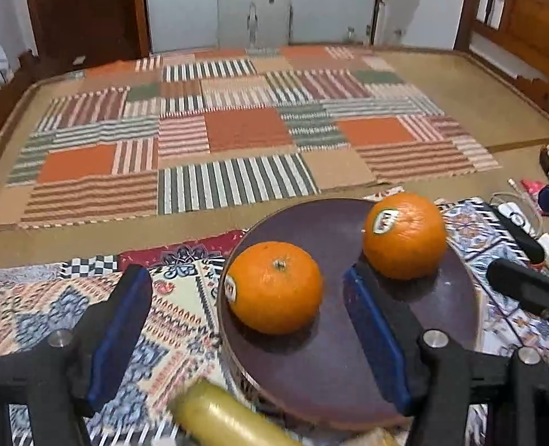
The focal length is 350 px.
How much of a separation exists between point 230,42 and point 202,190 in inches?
49.10

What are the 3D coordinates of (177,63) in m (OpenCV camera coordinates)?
(-0.318, -0.523, 1.027)

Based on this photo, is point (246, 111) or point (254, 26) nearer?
point (246, 111)

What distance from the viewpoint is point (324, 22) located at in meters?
1.880

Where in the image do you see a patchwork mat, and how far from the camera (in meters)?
(237,139), 0.734 meters

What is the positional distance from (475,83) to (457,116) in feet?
1.272

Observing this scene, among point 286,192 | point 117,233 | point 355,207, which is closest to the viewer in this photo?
point 355,207

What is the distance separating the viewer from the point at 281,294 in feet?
0.673

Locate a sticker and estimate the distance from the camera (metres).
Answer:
(385, 222), 0.239 metres

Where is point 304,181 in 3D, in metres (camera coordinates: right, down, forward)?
(0.057, -0.077, 0.648)

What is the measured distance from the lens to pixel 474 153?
2.489ft

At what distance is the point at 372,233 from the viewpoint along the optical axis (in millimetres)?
247

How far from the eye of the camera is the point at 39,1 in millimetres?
1668

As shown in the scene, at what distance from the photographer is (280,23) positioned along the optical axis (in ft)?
4.876

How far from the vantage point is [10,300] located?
235 mm

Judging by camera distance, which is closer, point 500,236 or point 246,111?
point 500,236

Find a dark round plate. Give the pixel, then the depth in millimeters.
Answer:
(326,358), 221 millimeters

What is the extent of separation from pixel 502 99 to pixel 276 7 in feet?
3.603

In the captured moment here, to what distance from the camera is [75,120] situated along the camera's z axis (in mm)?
774

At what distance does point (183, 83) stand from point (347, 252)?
2.763ft
